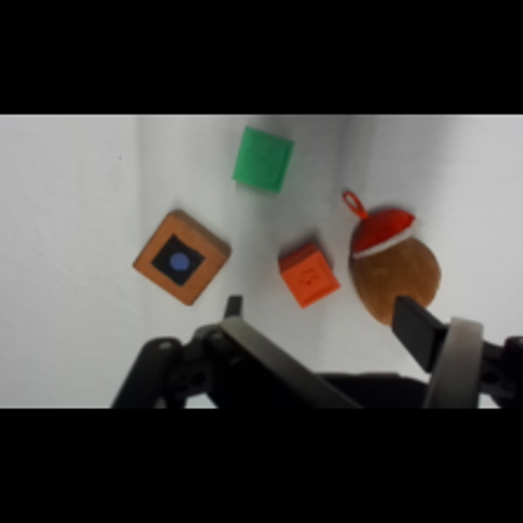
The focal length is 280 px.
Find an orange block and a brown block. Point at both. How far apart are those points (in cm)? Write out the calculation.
Orange block: at (307, 274), depth: about 34.9 cm
Brown block: at (180, 241), depth: about 34.8 cm
Offset across the image: about 16.1 cm
Depth offset = 34.9 - 34.8 = 0.1 cm
Straight-line distance = sqrt(offset across the image^2 + depth offset^2) = sqrt(16.1^2 + 0.1^2) = 16.1 cm
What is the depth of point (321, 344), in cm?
43.1
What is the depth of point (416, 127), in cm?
34.7
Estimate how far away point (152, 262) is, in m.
0.355
